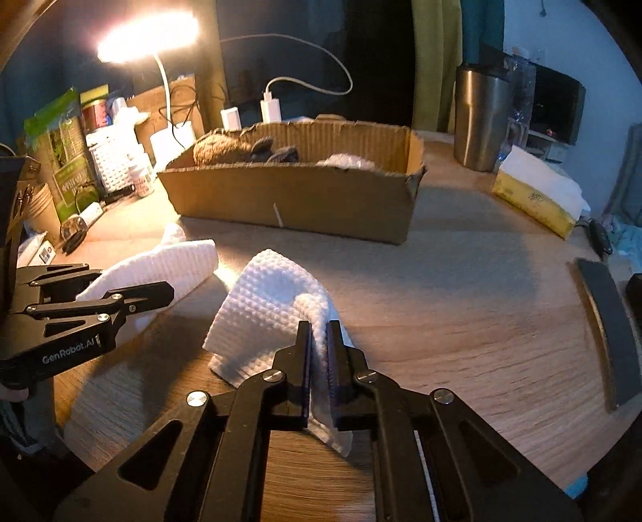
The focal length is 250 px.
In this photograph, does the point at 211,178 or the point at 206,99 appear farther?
the point at 206,99

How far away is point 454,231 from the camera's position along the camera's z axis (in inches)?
8.11

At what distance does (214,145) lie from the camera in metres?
0.235

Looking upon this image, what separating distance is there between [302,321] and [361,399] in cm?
5.2

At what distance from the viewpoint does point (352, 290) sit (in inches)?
6.79

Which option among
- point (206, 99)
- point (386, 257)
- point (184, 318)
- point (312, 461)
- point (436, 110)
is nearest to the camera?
point (312, 461)

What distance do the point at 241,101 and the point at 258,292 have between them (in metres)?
0.709

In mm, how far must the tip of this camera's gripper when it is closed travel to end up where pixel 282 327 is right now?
21

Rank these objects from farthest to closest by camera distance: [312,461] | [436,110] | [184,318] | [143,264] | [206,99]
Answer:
[436,110] > [206,99] > [184,318] > [143,264] > [312,461]

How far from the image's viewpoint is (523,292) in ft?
0.490

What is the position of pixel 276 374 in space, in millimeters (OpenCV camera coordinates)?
(-14, 38, 78)

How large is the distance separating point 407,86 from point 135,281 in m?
1.035

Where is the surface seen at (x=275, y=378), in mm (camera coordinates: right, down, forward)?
(-14, 39, 76)

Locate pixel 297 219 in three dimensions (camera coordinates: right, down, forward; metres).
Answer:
(-0.017, -0.037, 0.210)

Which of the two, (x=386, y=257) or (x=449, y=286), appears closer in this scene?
(x=449, y=286)

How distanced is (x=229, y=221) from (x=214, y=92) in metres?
0.443

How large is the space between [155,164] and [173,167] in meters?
0.246

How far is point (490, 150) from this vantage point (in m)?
0.269

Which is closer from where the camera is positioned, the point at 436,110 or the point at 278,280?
the point at 278,280

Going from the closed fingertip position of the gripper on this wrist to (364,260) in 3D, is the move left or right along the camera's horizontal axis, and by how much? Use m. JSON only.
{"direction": "right", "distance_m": 0.036}

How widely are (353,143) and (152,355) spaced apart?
0.930ft

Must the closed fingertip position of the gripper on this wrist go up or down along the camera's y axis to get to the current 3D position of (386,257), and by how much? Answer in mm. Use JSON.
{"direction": "up", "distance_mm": 40}

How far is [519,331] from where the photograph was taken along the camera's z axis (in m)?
0.128

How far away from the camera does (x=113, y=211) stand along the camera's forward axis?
12.20 inches

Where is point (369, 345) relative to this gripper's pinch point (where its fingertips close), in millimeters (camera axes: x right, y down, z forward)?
(30, 14, 12)

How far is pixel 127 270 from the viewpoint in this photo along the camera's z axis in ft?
0.422

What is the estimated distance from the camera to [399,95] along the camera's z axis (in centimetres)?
76.5
